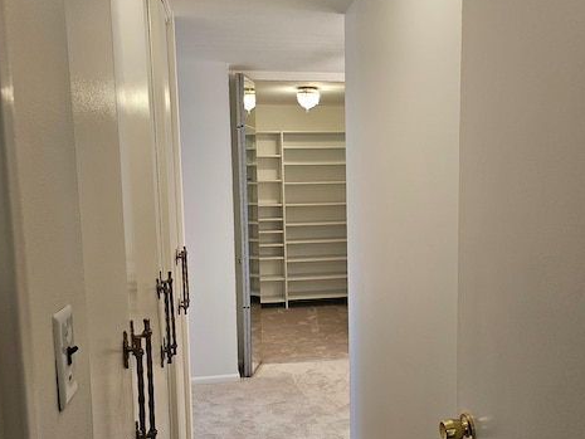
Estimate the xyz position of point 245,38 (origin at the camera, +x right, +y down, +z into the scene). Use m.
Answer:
(-0.27, -1.06, 3.14)

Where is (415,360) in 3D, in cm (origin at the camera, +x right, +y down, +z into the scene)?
(42, 48, 174)

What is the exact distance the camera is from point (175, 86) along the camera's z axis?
8.85 feet

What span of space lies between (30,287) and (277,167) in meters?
5.97

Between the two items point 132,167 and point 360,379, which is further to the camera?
point 360,379

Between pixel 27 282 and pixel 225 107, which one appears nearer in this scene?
pixel 27 282

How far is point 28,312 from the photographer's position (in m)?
0.53

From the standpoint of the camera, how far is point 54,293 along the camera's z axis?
0.63 metres

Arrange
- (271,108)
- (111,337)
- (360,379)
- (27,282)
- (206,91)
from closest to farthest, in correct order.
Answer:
(27,282) → (111,337) → (360,379) → (206,91) → (271,108)

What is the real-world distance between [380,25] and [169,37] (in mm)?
1097

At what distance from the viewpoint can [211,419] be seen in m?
3.35

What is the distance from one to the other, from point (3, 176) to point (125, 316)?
71cm

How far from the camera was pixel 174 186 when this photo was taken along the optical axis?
98.0 inches

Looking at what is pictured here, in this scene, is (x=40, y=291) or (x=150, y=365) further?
(x=150, y=365)

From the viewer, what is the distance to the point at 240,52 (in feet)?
11.4

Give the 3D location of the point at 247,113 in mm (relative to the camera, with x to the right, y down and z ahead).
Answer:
(-338, -798, 4048)

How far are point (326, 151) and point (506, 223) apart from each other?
18.6 ft

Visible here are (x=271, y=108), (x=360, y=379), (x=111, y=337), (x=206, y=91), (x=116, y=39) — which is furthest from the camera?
(x=271, y=108)

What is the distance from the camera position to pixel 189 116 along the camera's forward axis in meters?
3.84

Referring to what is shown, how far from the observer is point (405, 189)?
1.80 m

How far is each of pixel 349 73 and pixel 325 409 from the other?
214 cm

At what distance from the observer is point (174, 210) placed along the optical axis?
2.49 m

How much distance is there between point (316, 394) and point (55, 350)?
10.7 ft
